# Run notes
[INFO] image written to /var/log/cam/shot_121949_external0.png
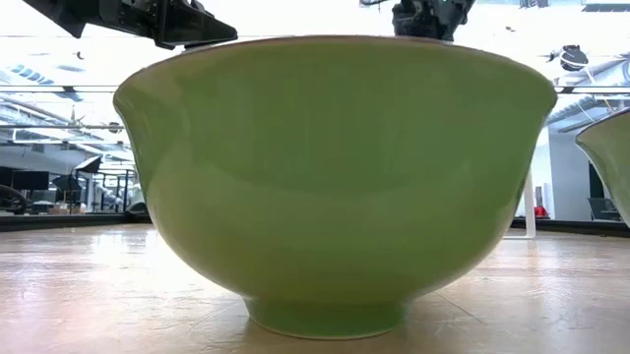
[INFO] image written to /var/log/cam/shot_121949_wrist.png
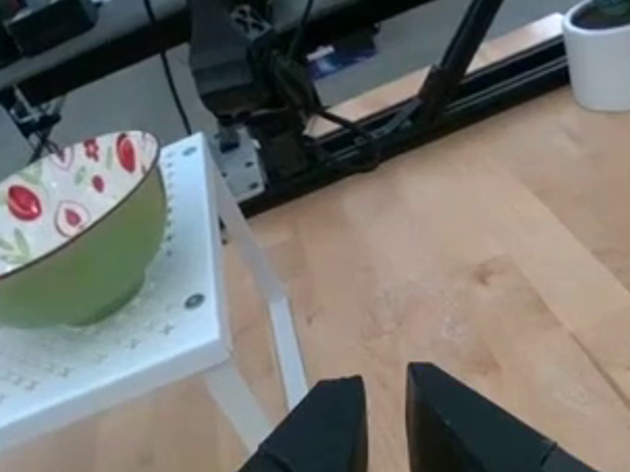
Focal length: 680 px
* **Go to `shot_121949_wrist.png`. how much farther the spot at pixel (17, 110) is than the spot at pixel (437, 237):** 0.51 m
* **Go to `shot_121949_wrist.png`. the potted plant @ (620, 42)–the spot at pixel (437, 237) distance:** 0.23 m
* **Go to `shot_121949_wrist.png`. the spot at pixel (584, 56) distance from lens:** 0.59 m
